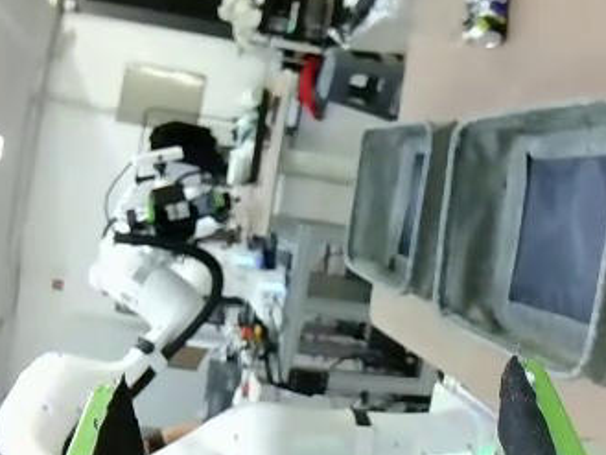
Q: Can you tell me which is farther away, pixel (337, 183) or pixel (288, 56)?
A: pixel (288, 56)
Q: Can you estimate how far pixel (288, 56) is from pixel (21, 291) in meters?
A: 3.08
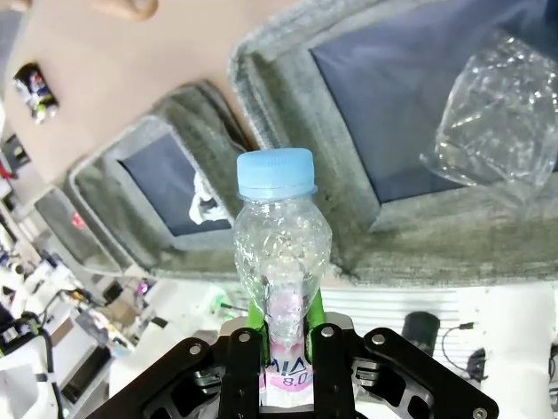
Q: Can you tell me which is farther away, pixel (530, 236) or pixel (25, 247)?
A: pixel (25, 247)
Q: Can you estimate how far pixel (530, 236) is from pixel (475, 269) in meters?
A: 0.06
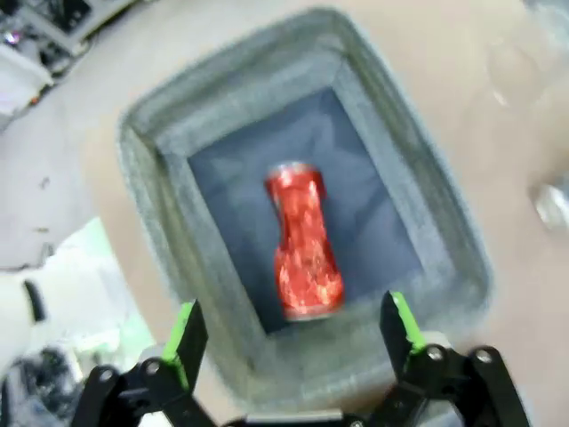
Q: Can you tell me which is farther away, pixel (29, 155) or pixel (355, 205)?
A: pixel (29, 155)
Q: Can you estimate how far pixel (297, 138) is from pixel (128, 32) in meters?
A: 1.66
